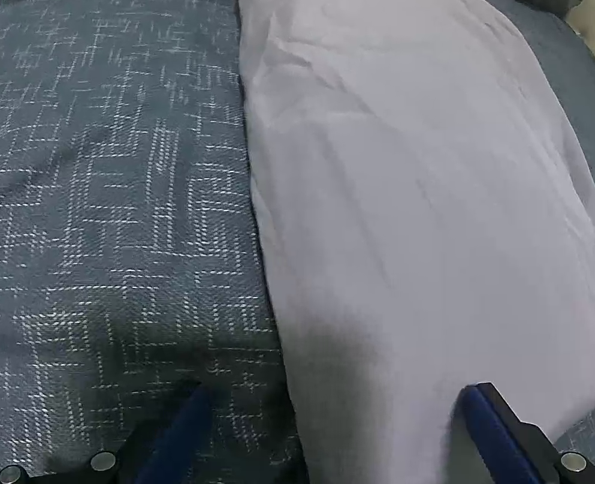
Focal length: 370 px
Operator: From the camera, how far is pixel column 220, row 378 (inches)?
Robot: 4.7 inches
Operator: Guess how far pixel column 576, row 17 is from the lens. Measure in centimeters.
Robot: 73.1 centimeters
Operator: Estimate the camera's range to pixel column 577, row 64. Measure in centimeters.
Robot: 70.4 centimeters
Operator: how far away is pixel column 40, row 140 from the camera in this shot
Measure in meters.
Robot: 0.125 meters
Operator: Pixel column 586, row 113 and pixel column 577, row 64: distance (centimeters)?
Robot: 32.5 centimeters
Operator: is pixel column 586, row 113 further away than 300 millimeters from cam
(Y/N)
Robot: Y
